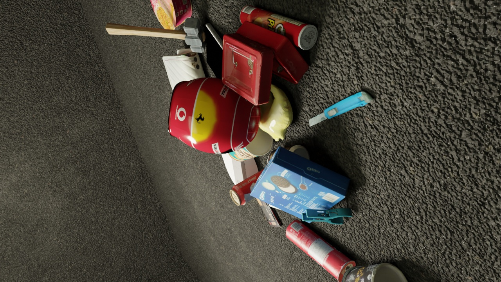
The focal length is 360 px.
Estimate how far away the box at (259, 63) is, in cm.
81.9
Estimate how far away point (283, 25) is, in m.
0.788
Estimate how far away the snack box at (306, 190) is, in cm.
95.8
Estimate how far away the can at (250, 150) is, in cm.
113.1
